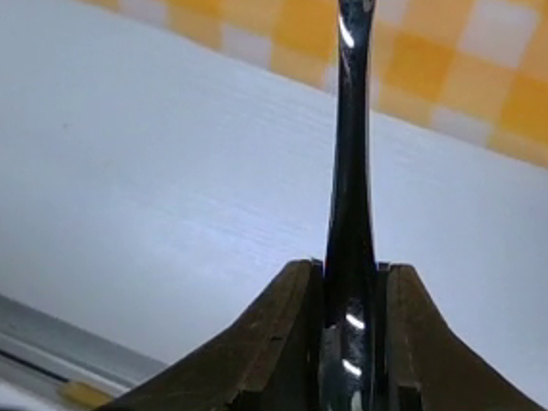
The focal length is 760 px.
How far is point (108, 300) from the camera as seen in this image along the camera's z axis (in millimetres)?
411

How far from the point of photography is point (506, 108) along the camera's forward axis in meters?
0.30

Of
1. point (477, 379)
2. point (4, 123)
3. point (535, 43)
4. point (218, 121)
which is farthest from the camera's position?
point (4, 123)

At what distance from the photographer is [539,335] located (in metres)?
0.33

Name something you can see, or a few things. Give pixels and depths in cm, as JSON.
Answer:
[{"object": "fork", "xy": [358, 20], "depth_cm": 12.2}]

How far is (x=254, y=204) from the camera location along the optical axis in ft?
1.21

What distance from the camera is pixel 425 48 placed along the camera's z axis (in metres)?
0.31

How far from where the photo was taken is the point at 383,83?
0.32m

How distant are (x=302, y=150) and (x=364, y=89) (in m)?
0.23

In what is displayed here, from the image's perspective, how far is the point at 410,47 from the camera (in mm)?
310

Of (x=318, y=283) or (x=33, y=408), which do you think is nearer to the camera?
(x=318, y=283)

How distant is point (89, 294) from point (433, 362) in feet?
1.12

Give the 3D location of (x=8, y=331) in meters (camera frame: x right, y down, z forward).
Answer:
(-0.144, 0.069, 0.440)

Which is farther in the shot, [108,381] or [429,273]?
[108,381]

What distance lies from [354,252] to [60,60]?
0.30 meters

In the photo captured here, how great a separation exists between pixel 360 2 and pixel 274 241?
253 millimetres

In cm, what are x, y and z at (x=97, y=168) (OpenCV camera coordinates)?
(-8.8, -1.9, 39.6)

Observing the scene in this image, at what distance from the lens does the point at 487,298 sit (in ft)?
1.10
